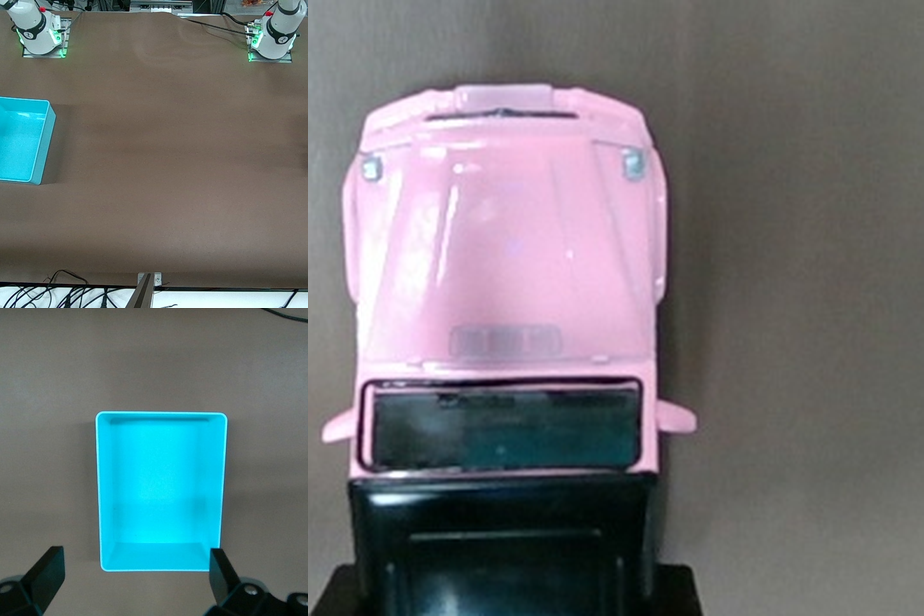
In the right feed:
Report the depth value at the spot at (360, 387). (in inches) 5.3 inches
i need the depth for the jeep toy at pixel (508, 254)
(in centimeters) 13.7 centimeters
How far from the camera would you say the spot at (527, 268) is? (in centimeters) 13.7 centimeters
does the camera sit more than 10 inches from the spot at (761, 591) No
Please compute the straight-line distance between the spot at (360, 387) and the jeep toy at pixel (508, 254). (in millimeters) 30 millimeters
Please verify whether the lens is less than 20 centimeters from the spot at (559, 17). Yes
